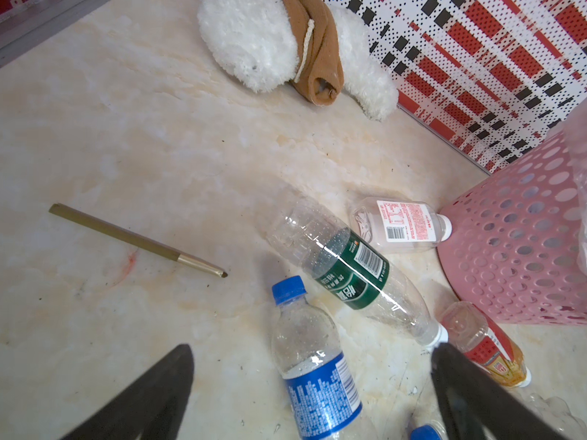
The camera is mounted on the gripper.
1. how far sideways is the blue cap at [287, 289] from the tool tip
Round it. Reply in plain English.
Relative to the jaws, the side-to-side position of the blue cap at [287, 289] is 2 cm to the left.
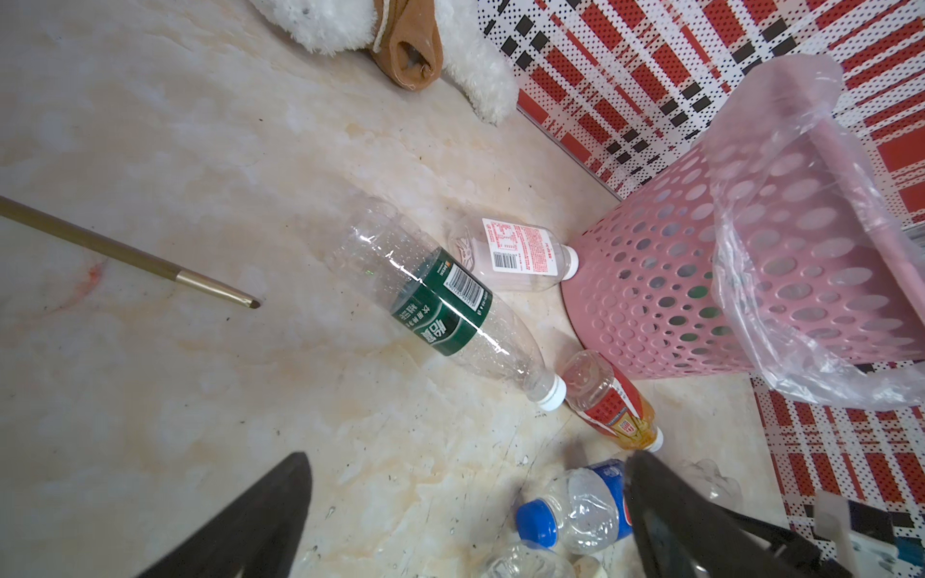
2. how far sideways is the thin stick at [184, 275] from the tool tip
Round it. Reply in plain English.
Relative to the jaws, the side-to-side position of the thin stick at [184, 275] is 17 cm to the left.
